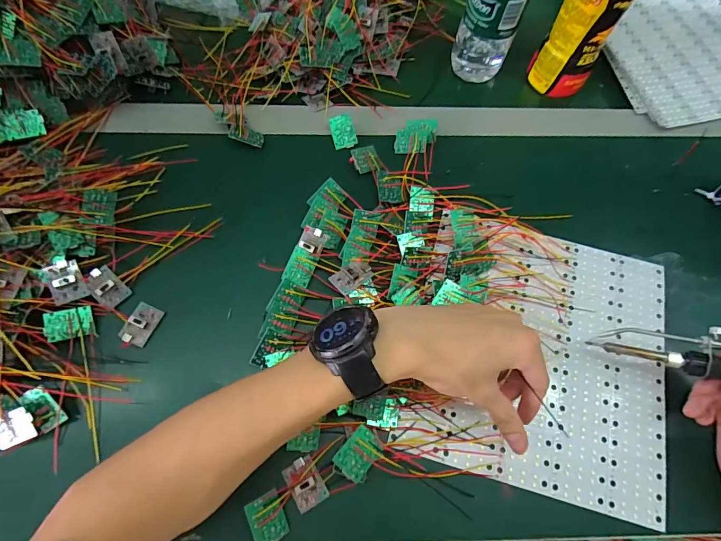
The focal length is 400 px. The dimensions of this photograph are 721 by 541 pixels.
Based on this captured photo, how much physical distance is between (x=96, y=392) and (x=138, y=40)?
37.6 cm

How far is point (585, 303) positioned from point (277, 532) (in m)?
0.338

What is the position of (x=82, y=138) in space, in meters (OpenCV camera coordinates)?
(-0.301, -0.143, 0.429)

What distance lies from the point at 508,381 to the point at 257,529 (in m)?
0.228

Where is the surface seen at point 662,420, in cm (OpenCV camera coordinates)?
(26.3, 13.1, 34.7)

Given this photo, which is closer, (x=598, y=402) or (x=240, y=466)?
(x=240, y=466)

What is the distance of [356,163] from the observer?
0.419m

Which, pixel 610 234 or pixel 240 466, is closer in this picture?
pixel 240 466

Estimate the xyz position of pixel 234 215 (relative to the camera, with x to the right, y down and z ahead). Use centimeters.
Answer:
(-12.9, -5.7, 40.7)

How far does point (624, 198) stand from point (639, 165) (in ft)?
0.175

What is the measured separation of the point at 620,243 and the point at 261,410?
1.269 ft

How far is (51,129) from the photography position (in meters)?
0.420

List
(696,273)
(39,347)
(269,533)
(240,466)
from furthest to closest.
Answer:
(696,273) → (39,347) → (269,533) → (240,466)

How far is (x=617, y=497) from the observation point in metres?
0.325

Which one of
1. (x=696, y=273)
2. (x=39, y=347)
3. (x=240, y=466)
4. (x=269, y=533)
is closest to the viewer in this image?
(x=240, y=466)

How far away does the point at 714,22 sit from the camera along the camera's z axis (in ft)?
1.806

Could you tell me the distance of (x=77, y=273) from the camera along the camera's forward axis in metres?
0.356

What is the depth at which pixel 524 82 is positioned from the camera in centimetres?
51.1

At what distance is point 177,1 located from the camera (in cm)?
53.9

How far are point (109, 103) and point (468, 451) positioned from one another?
52.0 centimetres

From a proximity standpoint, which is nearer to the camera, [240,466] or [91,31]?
[240,466]

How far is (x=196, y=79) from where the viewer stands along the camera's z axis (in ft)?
1.585

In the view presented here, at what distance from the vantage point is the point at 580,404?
351 millimetres
